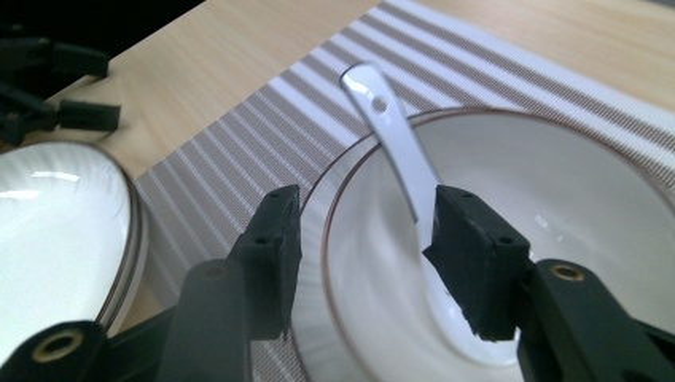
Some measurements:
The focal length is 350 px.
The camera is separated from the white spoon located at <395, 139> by 13.7 cm.
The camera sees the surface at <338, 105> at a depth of 25.9 cm.
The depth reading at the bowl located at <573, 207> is 13.7 cm.
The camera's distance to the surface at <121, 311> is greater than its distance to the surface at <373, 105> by 4.5 cm.
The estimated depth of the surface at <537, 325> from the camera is 6.6 cm.
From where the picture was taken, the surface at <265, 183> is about 23.4 cm away.
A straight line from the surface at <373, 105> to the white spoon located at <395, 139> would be 1.7 cm long.
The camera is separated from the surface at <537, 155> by 14.1 cm.
